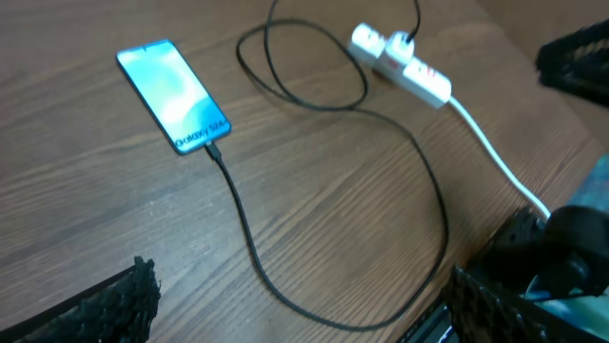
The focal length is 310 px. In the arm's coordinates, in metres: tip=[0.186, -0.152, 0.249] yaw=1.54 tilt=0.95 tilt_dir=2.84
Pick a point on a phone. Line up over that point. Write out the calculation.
Phone: at (191, 119)
Spot straight below the gripper: (213, 308)
Error right in the picture ≈ -0.056 m
Error up in the picture ≈ 0.212 m
Picture right, in the arm's axes = (cos(yaw), sin(yaw)) = (cos(1.54), sin(1.54)) = (0.031, 1.000)
Picture up, in the arm's axes = (-sin(yaw), cos(yaw)) = (-1.000, 0.031)
Move = error right · picture right + error up · picture up = -0.056 · (0.031, 1.000) + 0.212 · (-1.000, 0.031) = (-0.214, -0.049) m
Target = tip + move = (0.186, -0.152) + (-0.214, -0.049) = (-0.028, -0.201) m
Length of the move = √((-0.214)² + (-0.049)²) = 0.220 m
Already lined up (within 0.02 m)? 0.220 ≥ 0.02, so no
